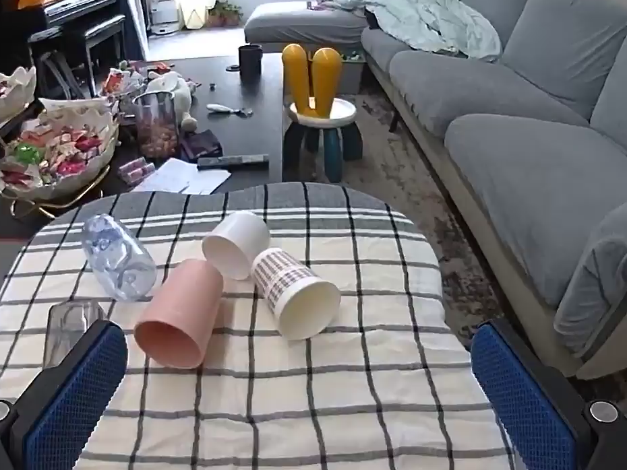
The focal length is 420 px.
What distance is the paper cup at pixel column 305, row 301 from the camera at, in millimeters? ~400 mm.
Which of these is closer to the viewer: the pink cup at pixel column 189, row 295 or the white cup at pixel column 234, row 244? The pink cup.
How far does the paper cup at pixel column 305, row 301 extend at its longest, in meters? ~0.102 m.
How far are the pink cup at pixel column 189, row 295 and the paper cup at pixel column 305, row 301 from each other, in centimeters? ~11.4 cm.
